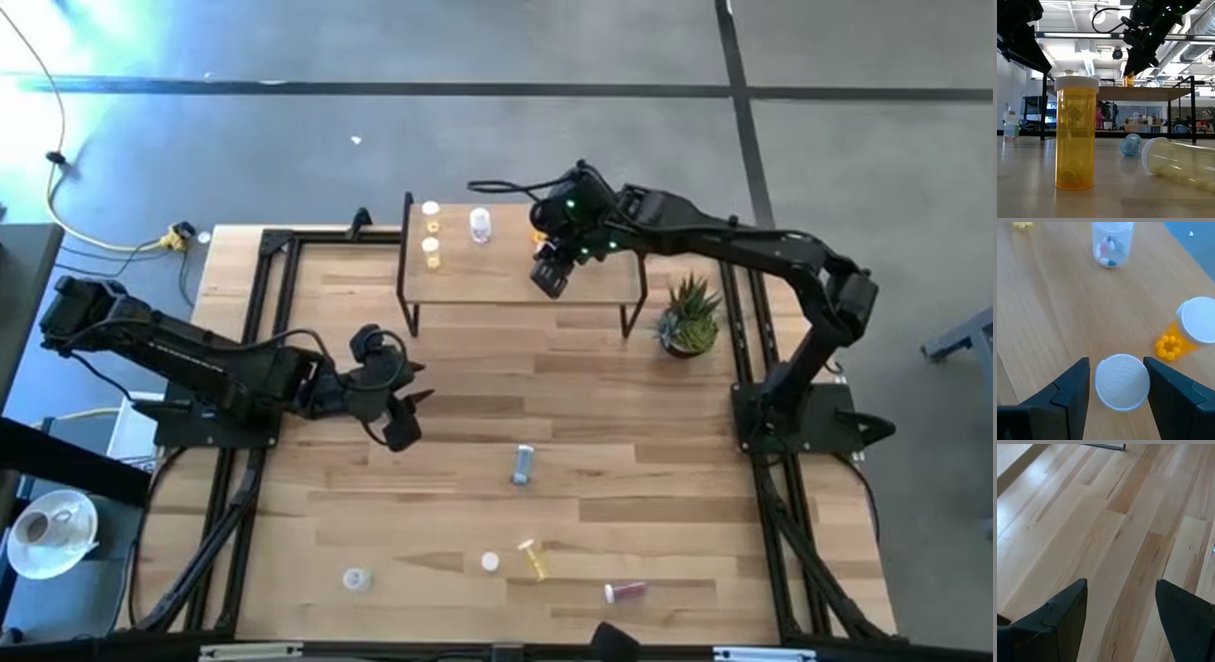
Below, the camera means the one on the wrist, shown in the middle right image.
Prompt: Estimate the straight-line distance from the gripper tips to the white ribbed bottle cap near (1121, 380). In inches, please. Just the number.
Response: 0.7

